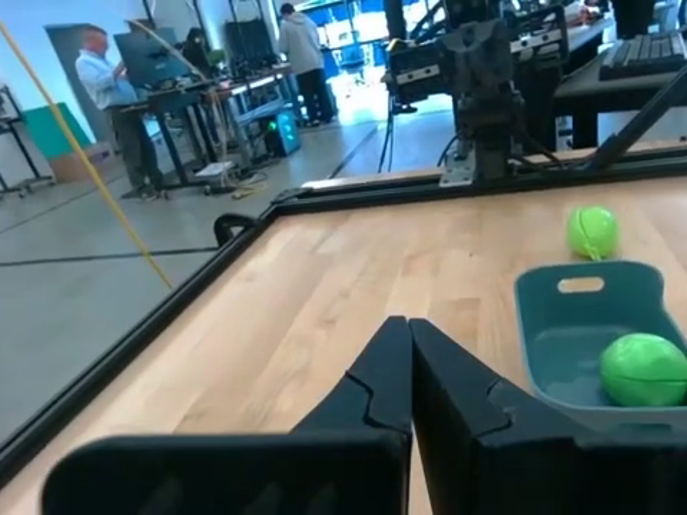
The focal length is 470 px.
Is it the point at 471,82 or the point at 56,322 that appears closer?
the point at 471,82

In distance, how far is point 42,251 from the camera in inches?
149.46

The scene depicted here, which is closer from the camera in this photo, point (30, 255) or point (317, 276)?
point (317, 276)

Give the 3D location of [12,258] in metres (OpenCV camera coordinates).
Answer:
(-2.625, 0.006, 3.806)

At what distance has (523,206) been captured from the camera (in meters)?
0.65

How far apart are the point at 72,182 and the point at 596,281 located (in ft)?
20.90

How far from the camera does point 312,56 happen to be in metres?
4.59

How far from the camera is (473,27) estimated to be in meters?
0.49

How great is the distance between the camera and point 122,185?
4985 millimetres

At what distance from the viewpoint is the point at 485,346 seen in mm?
391

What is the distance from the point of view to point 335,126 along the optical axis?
16.872ft

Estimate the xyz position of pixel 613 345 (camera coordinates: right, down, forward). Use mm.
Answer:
(179, 58, 295)

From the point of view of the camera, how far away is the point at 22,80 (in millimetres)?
5253

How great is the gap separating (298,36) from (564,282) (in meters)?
4.72

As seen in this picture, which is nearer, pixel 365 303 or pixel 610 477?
pixel 610 477

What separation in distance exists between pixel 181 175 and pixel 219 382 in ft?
14.18

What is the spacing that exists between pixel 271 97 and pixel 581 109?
3.96 metres
